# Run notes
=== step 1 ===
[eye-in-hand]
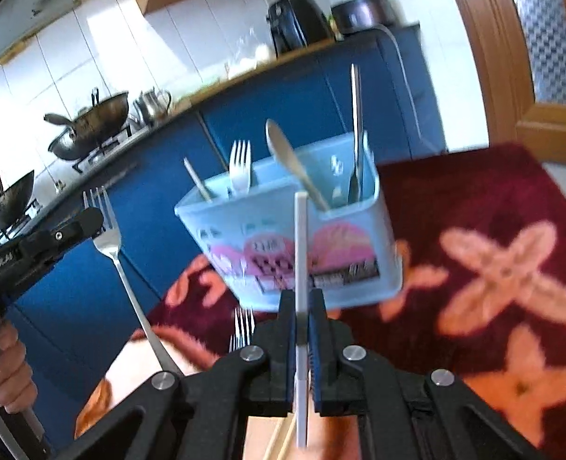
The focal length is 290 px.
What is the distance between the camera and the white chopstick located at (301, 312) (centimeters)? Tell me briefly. Estimated at 11.1 cm.
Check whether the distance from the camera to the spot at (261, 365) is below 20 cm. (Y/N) Y
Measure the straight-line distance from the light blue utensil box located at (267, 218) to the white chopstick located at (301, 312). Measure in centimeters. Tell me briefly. Roughly 13.0 cm in a straight line.
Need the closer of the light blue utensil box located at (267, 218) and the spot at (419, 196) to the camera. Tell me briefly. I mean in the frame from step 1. It's the light blue utensil box located at (267, 218).
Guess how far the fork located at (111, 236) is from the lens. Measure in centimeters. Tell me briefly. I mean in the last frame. 18.7 cm or so.
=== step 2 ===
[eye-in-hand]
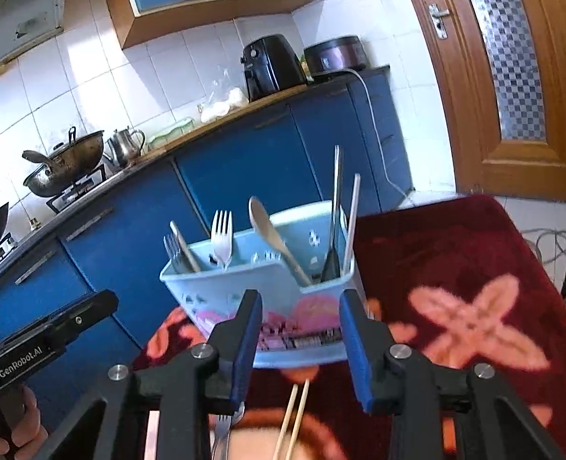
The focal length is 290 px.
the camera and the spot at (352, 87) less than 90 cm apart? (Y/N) N
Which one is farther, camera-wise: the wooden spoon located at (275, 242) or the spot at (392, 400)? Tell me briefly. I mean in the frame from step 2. The wooden spoon located at (275, 242) is further away.
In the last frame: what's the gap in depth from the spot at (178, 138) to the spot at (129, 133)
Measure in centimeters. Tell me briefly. Depth difference is 26.2 cm.
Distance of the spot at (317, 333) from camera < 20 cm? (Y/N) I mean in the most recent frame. N
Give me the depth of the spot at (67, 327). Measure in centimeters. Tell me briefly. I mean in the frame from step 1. I'd estimate 61.5 cm.
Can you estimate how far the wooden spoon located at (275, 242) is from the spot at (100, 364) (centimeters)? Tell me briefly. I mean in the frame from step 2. roughly 74.7 cm
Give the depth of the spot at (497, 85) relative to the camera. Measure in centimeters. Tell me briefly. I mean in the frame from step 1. Approximately 95.8 cm.
